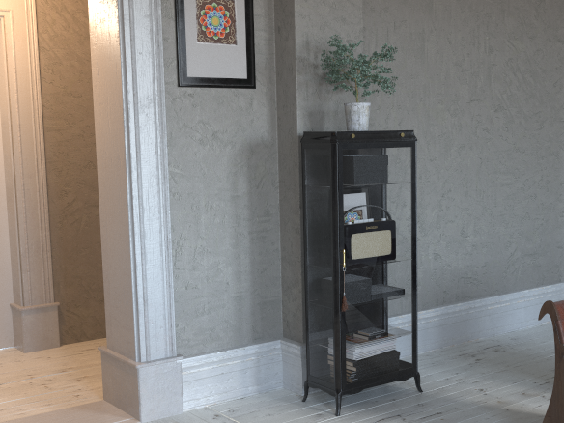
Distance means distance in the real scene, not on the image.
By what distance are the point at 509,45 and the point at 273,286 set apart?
2.44 metres

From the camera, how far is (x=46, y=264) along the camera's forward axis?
6015mm

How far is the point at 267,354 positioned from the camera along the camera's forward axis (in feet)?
15.9

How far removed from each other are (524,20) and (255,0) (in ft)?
7.23

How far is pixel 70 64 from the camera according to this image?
6.02 m

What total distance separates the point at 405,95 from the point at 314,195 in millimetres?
1235

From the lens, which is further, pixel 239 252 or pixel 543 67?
pixel 543 67

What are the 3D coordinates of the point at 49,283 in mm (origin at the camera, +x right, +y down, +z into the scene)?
(-1568, 494, 6038)

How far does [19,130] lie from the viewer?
19.2 ft

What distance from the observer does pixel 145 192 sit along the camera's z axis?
4.40 meters

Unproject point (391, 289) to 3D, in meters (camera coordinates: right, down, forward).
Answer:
(0.59, 0.42, 4.56)

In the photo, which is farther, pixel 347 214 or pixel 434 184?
pixel 434 184

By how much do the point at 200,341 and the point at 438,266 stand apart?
70.2 inches

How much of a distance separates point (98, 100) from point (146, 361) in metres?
1.36

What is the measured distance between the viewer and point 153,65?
14.3 feet

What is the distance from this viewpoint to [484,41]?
5.68 meters

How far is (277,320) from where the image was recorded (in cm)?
491

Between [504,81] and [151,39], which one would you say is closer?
[151,39]

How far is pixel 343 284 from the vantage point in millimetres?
4368

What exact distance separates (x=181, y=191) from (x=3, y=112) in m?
1.98

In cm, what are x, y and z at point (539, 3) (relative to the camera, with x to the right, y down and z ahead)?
(182, -148, 596)

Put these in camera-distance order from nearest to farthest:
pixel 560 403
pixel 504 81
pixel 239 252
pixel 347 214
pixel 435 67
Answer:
pixel 560 403 < pixel 347 214 < pixel 239 252 < pixel 435 67 < pixel 504 81

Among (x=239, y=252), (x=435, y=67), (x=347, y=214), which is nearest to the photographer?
(x=347, y=214)
